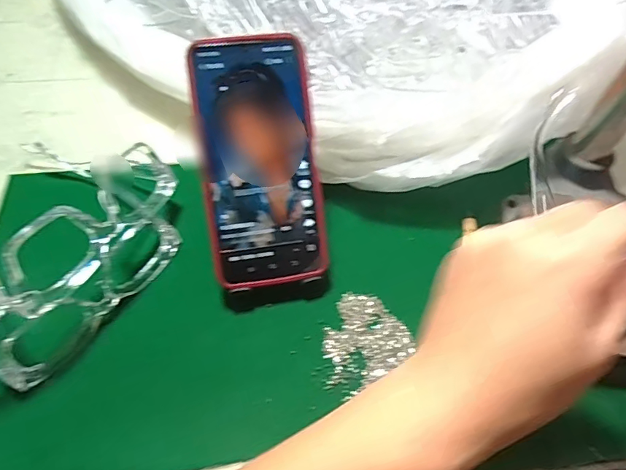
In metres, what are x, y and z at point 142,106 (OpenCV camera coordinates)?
(-0.166, -0.125, 0.456)

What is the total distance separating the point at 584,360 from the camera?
0.180 meters

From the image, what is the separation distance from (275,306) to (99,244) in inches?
5.11

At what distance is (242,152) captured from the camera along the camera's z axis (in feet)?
1.058

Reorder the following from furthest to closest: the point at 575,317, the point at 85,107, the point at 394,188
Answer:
the point at 85,107, the point at 394,188, the point at 575,317

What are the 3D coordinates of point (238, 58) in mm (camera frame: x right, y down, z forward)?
(-50, -119, 316)

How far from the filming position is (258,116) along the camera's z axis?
322 millimetres

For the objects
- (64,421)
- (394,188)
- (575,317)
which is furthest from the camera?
(394,188)

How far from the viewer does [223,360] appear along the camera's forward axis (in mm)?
330

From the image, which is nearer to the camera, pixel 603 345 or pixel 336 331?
pixel 603 345

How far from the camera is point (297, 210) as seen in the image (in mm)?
334

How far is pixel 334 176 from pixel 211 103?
120 millimetres

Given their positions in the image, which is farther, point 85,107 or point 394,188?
point 85,107

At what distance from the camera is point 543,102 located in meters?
0.329

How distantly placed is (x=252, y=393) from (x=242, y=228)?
11.4 centimetres

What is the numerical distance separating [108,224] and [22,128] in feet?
0.639

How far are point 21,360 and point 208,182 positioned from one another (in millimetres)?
168

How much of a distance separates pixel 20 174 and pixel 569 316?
0.430 metres

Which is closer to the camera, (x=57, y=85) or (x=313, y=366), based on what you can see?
(x=313, y=366)

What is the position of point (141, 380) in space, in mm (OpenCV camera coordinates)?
(-118, 100, 323)

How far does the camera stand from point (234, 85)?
31.6 cm

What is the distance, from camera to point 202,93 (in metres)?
0.311

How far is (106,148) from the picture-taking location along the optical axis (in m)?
0.426
